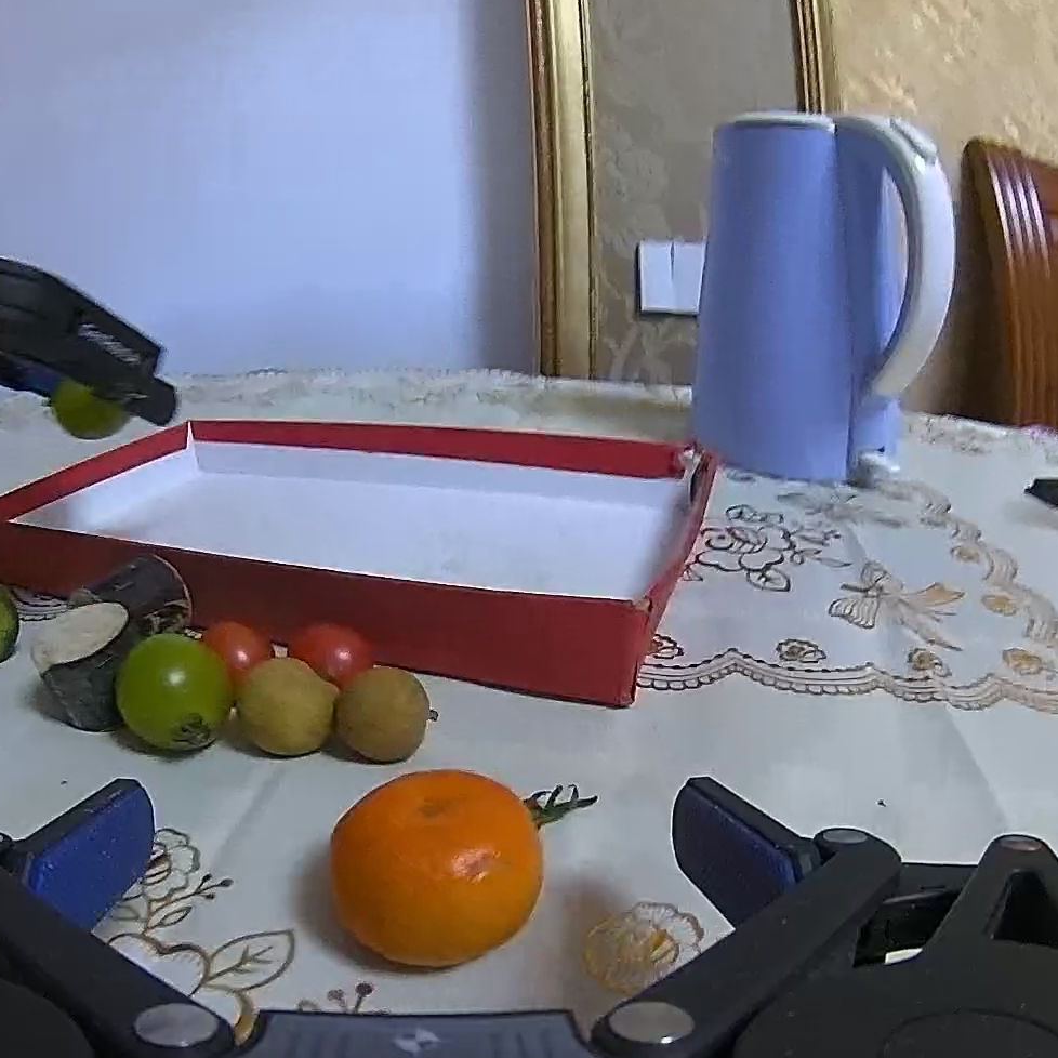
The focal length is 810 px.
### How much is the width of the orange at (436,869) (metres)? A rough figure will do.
About 0.04 m across.

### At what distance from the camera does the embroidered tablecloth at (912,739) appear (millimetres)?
It's roughly 212 mm from the lens.

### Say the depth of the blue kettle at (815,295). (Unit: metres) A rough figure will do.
About 0.42 m from the camera.

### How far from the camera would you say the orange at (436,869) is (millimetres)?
Around 146 mm.

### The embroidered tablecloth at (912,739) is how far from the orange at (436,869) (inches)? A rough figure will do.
Estimated: 6 in.

